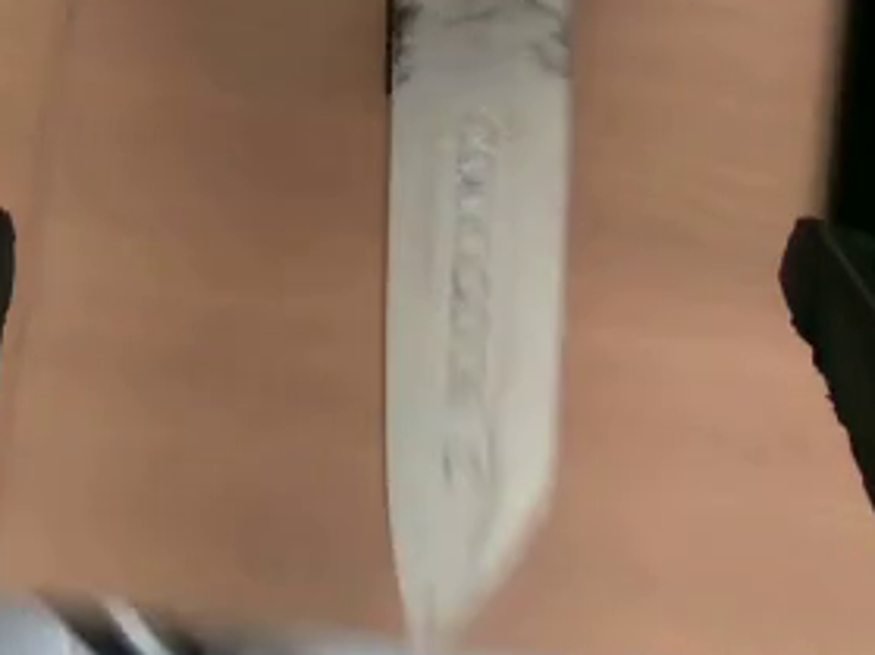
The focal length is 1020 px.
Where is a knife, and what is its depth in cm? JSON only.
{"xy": [468, 302], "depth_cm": 26.0}
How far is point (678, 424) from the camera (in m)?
0.272
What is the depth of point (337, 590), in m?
0.265
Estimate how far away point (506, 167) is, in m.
0.263
